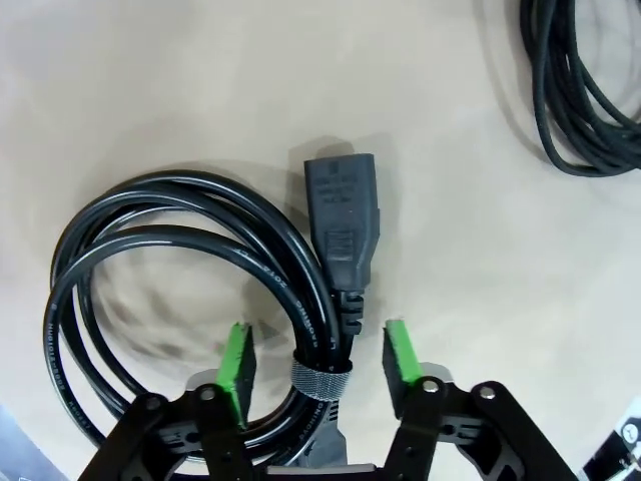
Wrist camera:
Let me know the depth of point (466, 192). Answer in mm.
137
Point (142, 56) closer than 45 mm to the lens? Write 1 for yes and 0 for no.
0
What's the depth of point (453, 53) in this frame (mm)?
111
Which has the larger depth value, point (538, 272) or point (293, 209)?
point (538, 272)
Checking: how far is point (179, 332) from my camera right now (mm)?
155
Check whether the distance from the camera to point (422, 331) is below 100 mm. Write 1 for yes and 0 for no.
0
